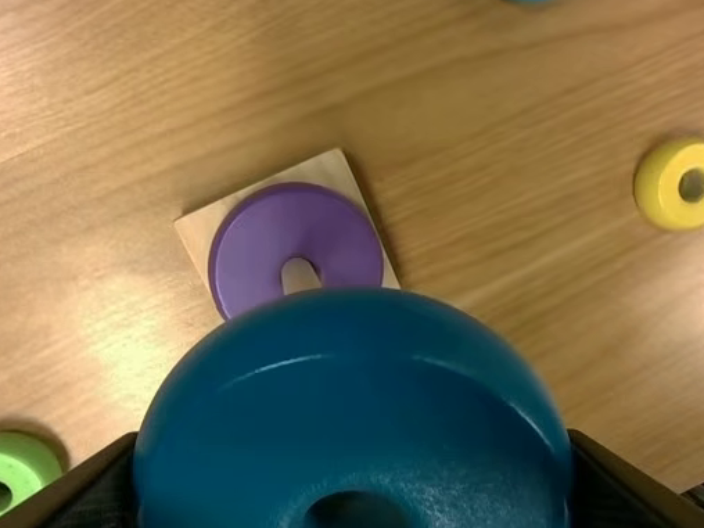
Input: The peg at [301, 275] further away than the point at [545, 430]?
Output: yes
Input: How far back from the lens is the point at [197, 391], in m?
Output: 0.071
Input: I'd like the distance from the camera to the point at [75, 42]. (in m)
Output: 0.240
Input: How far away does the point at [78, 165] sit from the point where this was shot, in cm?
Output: 24.9
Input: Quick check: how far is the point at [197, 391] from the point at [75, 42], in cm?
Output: 22.8
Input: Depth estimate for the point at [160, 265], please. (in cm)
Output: 26.4
